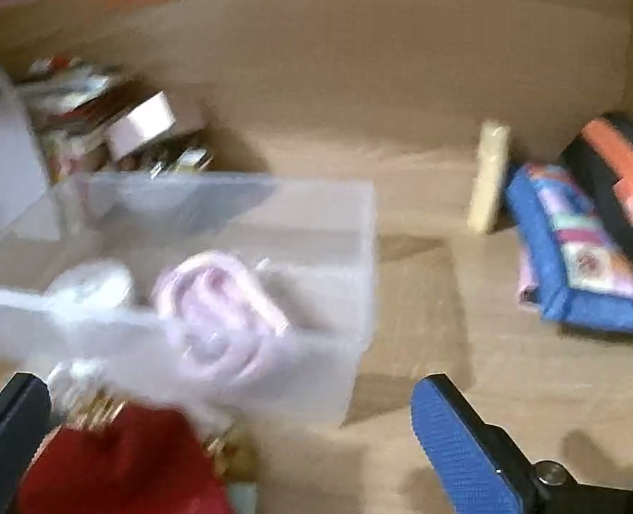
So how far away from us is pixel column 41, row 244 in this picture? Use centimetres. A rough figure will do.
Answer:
30
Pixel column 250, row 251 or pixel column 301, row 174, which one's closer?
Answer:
pixel column 250, row 251
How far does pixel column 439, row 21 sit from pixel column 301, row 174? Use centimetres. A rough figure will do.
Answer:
21
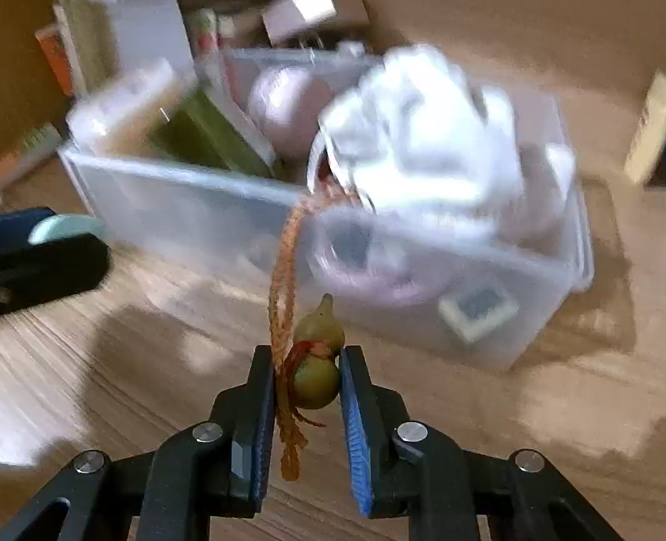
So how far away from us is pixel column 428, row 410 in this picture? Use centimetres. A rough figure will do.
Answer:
15
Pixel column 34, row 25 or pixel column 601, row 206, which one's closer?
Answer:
pixel column 601, row 206
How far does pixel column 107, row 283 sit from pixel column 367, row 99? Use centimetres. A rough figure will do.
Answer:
18
